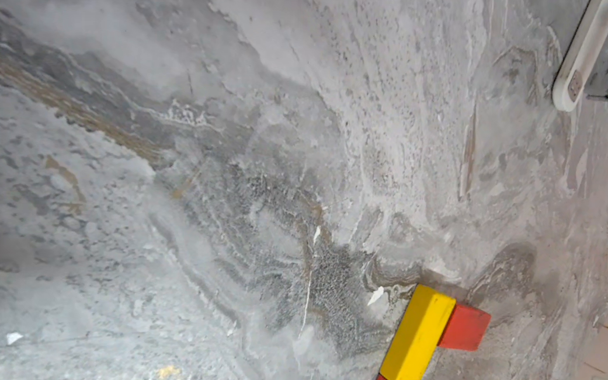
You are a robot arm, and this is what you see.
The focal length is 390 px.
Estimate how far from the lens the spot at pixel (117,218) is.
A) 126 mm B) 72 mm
A
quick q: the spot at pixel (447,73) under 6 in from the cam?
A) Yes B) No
B
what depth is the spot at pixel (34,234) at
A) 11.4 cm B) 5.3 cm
A
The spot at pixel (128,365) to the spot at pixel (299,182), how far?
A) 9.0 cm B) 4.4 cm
A
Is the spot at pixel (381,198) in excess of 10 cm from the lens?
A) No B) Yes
B
